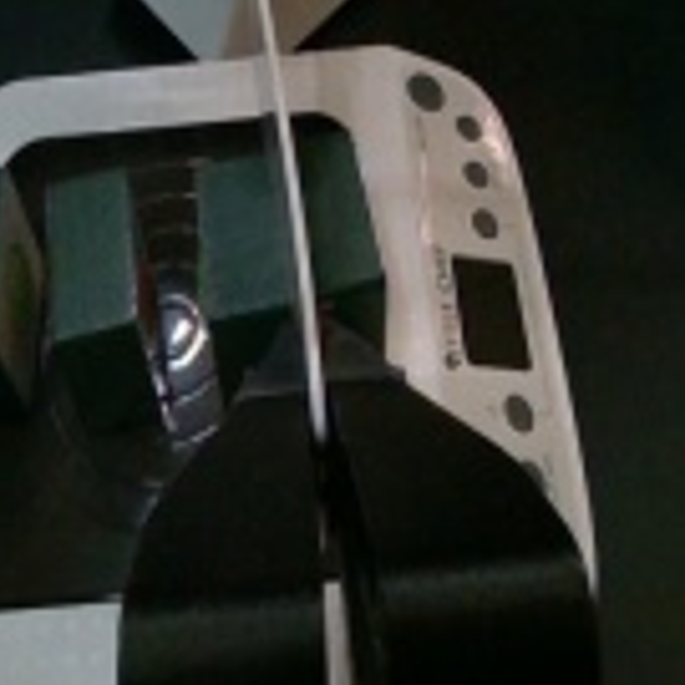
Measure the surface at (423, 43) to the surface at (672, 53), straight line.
0.089 meters.
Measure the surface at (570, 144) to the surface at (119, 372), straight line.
0.165 meters.
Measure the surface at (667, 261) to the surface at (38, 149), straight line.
0.193 meters.
